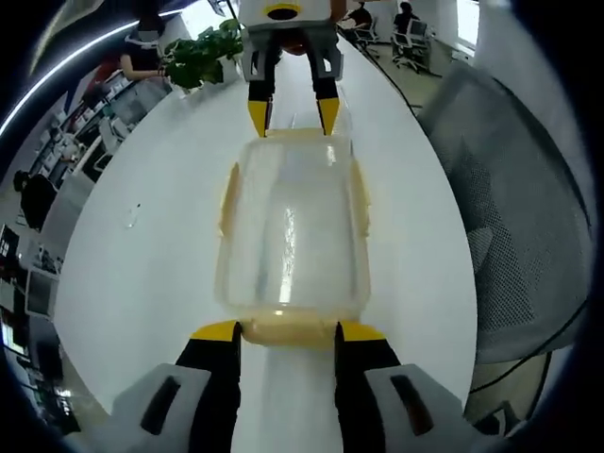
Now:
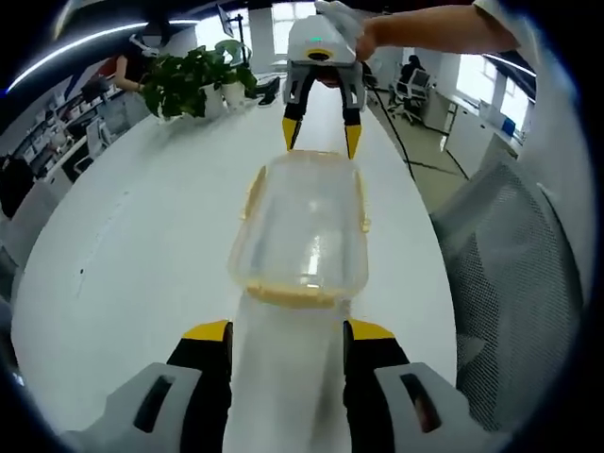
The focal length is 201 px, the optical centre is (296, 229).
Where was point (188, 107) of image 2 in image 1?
[208, 75]
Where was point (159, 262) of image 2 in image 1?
[214, 168]
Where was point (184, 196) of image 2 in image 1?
[225, 130]
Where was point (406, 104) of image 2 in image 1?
[407, 53]
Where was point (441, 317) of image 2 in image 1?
[432, 174]
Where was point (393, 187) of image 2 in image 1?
[384, 102]
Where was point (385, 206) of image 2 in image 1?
[378, 112]
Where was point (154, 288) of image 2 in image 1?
[212, 183]
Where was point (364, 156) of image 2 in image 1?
[360, 86]
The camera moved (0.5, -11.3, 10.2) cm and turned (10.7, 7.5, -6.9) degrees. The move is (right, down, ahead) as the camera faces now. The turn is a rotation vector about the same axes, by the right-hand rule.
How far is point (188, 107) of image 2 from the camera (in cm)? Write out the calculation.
Same point in image 1: (208, 75)
Lens distortion: too large to triangulate
Depth ≈ 45.0 cm
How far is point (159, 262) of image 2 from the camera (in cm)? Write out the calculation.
Same point in image 1: (214, 168)
Lens distortion: too large to triangulate
Depth ≈ 22.3 cm
